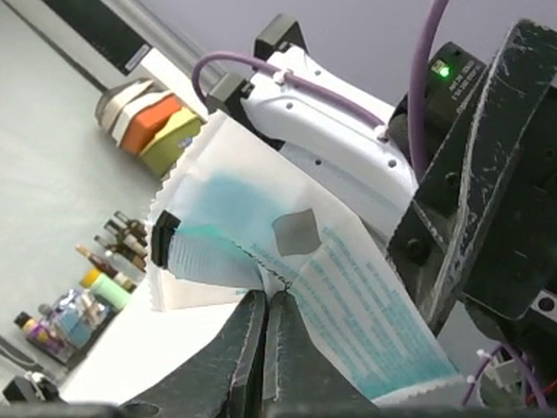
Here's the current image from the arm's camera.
What's the distance to the point at (90, 265) from the camera position? -> 2.48 m.
Checking: how far is the point at (333, 333) from the sachet at (353, 301)? -> 0.01 m.
distance camera the sachet at (353, 301) -> 0.14 m.
Give me the direct distance from the point at (400, 415) to the point at (101, 240). -> 2.64 m.
Which is closer: the point at (158, 110), the point at (400, 415)? -> The point at (400, 415).
Please compare the point at (64, 288) and the point at (333, 333) and say which is nearer to the camera. -> The point at (333, 333).
How far from the camera would you say the point at (251, 386) is? -> 0.09 m.
camera to the point at (101, 240) distance pls -> 2.54 m.
